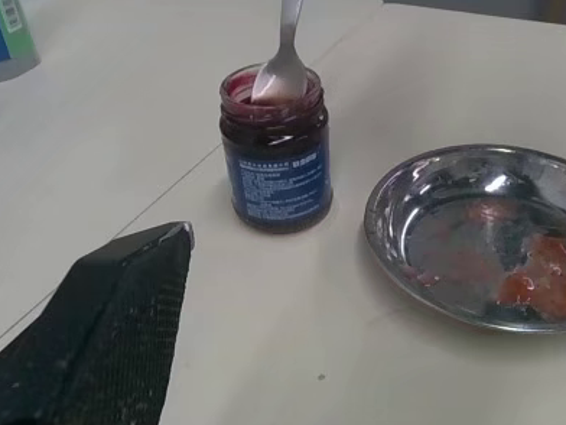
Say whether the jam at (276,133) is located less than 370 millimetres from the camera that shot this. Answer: yes
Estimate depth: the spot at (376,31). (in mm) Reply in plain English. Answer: From where the picture was taken, the spot at (376,31) is about 528 millimetres away.
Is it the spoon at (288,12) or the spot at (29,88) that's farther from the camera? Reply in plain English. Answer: For the spoon at (288,12) versus the spot at (29,88), the deeper object is the spot at (29,88).
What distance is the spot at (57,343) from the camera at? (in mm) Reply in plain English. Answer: The z-distance from the camera to the spot at (57,343) is 66 millimetres.
